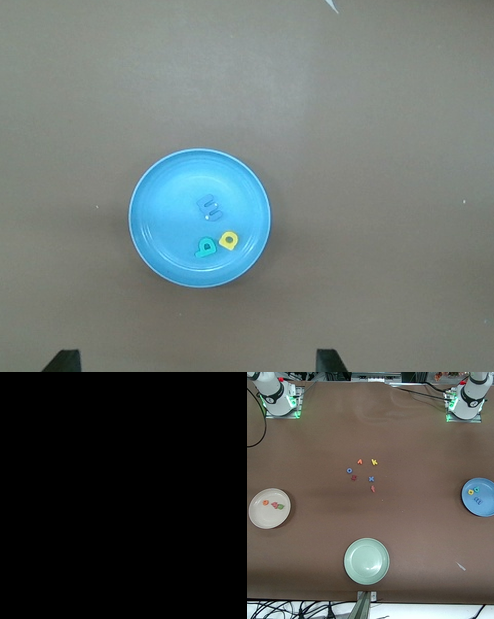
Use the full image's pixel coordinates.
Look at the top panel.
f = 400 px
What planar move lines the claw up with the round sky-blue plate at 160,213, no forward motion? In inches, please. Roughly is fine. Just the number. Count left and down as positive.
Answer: 3, -1
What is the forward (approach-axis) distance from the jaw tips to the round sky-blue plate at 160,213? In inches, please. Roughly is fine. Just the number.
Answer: 16
